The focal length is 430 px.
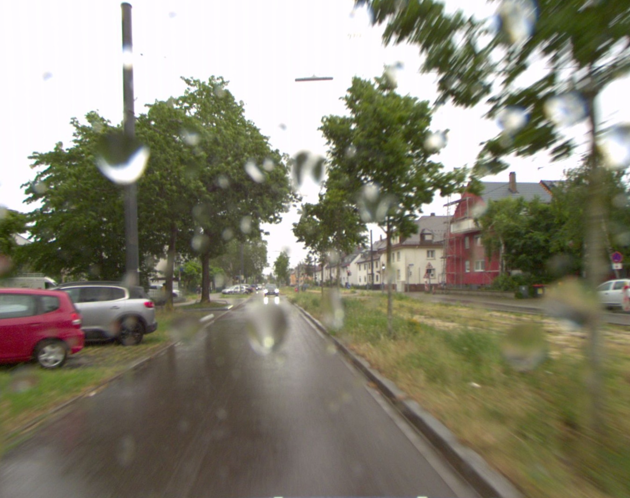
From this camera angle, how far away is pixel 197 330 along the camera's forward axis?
15.1 m

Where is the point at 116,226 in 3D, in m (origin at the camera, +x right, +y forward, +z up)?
(-10.49, 21.64, 1.15)

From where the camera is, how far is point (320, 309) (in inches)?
811

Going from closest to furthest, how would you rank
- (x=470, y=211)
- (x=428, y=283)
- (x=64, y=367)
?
1. (x=64, y=367)
2. (x=470, y=211)
3. (x=428, y=283)

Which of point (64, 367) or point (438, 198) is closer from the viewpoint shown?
point (64, 367)

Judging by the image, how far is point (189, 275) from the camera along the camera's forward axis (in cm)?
5747

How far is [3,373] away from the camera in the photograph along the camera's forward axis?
24.9 feet

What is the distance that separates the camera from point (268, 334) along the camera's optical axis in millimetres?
13516

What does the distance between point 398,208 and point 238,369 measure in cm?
470

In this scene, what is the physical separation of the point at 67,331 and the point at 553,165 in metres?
7.96

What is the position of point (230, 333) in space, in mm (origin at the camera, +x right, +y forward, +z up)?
(-2956, 14269, -2923)

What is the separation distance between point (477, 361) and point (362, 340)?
3023 millimetres

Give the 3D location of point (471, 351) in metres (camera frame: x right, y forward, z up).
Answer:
(2.99, 8.42, -2.00)

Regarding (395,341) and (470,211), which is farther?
(470,211)

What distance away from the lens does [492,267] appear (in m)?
45.4

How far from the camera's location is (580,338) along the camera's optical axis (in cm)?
1239

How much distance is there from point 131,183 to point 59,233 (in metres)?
15.5

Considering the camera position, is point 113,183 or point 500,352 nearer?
point 500,352

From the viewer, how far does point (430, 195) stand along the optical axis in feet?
29.9

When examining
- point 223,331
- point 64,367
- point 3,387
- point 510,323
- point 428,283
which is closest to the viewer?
point 3,387

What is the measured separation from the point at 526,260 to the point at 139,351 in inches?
1391

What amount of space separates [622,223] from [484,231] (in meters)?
17.3

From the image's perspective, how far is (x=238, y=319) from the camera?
19867mm
